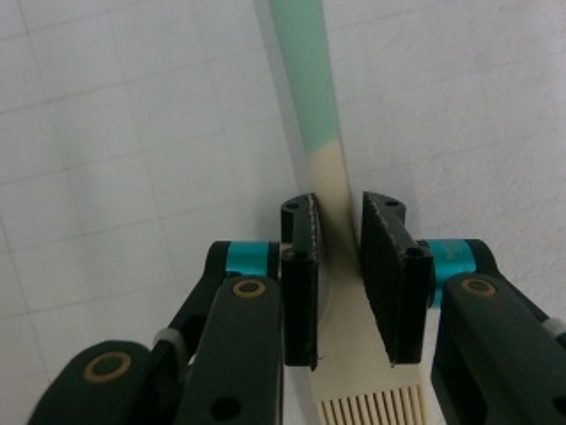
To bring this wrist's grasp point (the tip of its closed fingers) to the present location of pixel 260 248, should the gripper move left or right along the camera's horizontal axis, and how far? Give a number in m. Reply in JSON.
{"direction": "left", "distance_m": 0.018}

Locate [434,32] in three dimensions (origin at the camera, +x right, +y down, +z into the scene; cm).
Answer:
(4.0, -4.8, 10.0)

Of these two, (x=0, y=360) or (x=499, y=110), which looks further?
(x=0, y=360)

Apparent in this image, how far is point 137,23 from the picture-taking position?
0.106m

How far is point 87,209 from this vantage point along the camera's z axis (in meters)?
0.114

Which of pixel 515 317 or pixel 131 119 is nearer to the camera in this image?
pixel 515 317

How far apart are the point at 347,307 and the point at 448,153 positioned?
50mm

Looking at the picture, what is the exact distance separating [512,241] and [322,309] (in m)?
0.056

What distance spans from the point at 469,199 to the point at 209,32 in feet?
0.277

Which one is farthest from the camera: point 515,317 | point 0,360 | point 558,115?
point 0,360

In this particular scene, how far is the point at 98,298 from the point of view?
11.7cm

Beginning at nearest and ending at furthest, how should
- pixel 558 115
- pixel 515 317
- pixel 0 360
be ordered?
pixel 515 317
pixel 558 115
pixel 0 360

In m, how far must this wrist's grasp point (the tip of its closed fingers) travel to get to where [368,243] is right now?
0.024

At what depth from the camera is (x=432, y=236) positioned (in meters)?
0.106

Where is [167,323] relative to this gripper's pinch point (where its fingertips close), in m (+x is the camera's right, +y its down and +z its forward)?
(-0.048, 0.027, 0.004)

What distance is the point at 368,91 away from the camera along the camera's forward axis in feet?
0.338

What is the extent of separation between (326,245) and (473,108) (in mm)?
54

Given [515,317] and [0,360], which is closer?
[515,317]

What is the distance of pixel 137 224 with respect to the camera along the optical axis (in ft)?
0.371

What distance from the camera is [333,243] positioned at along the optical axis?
3.77 inches

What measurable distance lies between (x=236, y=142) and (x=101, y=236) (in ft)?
0.158

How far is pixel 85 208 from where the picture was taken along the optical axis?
11.4cm

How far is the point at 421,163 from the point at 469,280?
0.049m

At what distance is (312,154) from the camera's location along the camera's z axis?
10.1cm

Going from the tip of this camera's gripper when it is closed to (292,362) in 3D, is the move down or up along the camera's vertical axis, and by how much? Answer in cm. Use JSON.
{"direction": "down", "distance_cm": 2.1}

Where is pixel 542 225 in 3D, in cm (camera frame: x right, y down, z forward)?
(7.2, 0.4, 10.3)

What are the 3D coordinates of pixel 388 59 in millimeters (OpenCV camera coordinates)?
(28, -41, 102)
